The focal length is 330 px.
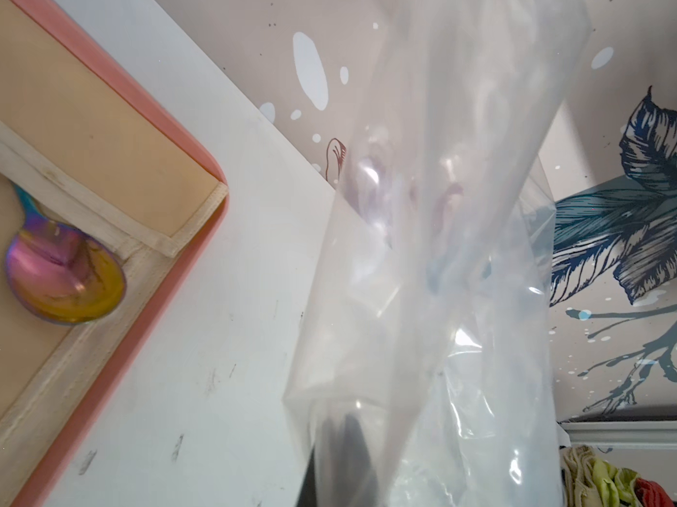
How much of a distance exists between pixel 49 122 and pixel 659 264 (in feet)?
2.061

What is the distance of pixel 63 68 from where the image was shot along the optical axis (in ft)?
0.589

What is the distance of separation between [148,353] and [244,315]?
2.52 inches

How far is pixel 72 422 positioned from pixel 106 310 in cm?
4.7

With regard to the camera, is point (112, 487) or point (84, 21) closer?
point (112, 487)

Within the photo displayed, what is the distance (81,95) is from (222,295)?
13.5 centimetres

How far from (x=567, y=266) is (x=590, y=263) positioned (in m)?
0.027

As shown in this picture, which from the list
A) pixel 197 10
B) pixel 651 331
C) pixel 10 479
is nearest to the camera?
pixel 10 479

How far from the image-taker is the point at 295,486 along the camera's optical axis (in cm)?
21.8

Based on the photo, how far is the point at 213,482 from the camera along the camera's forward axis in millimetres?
182

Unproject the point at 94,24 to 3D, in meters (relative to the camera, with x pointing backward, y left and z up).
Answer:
(-0.210, 0.160, 0.140)

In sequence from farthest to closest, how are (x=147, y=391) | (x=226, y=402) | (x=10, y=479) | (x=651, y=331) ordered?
(x=651, y=331)
(x=226, y=402)
(x=147, y=391)
(x=10, y=479)

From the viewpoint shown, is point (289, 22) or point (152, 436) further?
point (289, 22)

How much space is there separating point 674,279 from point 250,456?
56.5 centimetres

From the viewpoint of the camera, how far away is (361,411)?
200mm

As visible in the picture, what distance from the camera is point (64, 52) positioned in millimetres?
181

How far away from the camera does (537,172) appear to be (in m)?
0.355

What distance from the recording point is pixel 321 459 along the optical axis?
7.7cm

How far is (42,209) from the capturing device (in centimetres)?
15.5

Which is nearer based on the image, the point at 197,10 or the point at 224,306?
the point at 224,306

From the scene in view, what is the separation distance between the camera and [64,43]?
182 mm

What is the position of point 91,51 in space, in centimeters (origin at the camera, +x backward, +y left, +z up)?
(-19.2, 14.8, 11.3)

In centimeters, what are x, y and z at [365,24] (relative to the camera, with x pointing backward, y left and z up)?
(-27.0, -2.3, 18.0)
